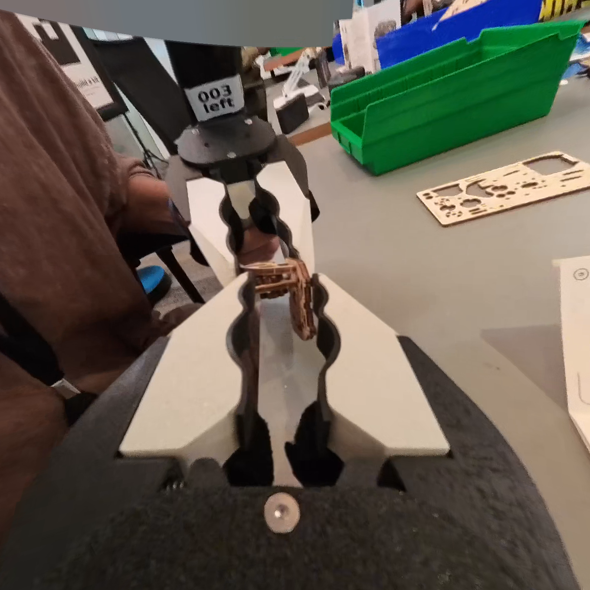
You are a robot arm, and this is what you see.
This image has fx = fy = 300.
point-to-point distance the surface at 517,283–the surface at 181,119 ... 142.5 centimetres
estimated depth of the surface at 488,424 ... 6.8 centimetres
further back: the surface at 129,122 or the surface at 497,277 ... the surface at 129,122
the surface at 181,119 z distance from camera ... 128.4 centimetres
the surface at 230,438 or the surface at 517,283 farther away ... the surface at 517,283
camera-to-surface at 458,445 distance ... 6.3 centimetres
